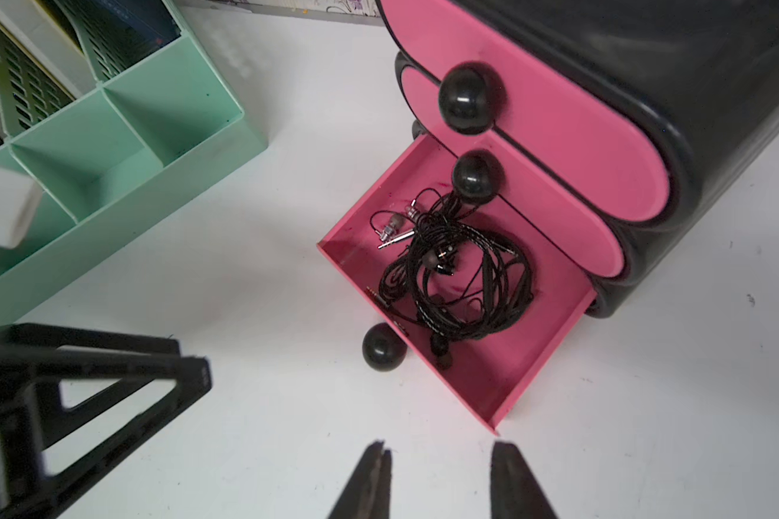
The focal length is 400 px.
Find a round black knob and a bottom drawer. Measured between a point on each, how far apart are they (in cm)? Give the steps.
Round black knob: at (384, 347), depth ≈ 26.3 cm
Bottom drawer: at (498, 364), depth ≈ 27.5 cm
Offset in the image plane ≈ 7.9 cm
Depth offset = 27.5 - 26.3 = 1.2 cm
Distance = sqrt(offset in the image plane^2 + depth offset^2) = sqrt(7.9^2 + 1.2^2) = 8.0 cm
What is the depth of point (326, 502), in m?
0.26
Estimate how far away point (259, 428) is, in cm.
28.2
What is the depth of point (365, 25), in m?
0.45
